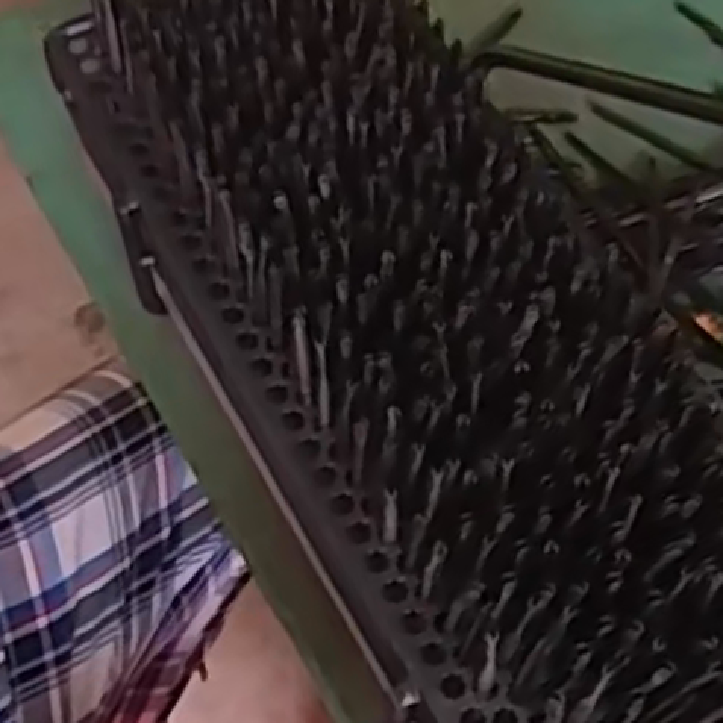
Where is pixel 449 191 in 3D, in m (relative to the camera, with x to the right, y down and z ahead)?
(0.030, -0.058, 0.375)

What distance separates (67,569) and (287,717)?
538 mm

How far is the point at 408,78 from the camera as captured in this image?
0.405 m

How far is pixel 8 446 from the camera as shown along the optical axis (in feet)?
1.852

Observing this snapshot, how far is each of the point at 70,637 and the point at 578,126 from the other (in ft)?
1.138

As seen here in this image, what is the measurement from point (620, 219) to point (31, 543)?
31.6cm

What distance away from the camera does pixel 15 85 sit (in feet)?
1.852

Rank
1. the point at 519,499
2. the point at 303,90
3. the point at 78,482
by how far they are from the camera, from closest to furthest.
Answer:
the point at 519,499
the point at 303,90
the point at 78,482

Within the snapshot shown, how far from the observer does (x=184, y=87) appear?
0.400 meters

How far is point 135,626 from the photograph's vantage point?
55.4 centimetres

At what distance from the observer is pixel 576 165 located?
0.533 m

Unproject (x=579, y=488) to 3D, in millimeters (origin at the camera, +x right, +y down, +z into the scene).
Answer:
(65, 38, 324)

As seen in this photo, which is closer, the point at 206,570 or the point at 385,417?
the point at 385,417

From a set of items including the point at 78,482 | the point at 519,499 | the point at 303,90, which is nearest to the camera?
the point at 519,499

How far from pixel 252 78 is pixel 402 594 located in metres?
0.191

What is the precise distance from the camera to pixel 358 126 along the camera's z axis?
397 mm

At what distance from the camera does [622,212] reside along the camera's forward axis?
1.675ft

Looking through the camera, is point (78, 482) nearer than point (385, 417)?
No

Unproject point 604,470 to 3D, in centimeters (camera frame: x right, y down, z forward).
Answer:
(7.4, 3.3, 32.8)

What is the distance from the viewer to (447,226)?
0.370 meters

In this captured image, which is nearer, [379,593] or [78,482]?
[379,593]

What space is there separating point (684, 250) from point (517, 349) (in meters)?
0.183

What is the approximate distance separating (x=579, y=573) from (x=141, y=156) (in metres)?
0.240
